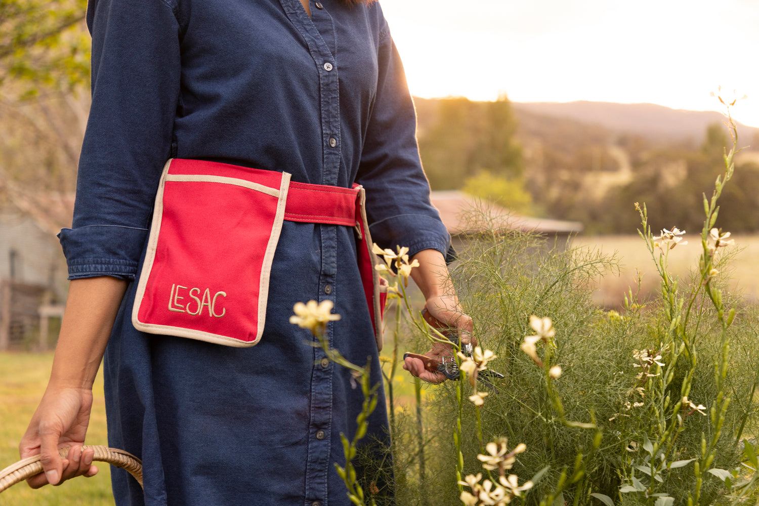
the pruning shears distance from lens (cm):
96.1
width of the pruning shears (cm):
5.7
3D distance between the shirt cuff at 102,250 and the pruning shears at 449,361 (cm):
44.3
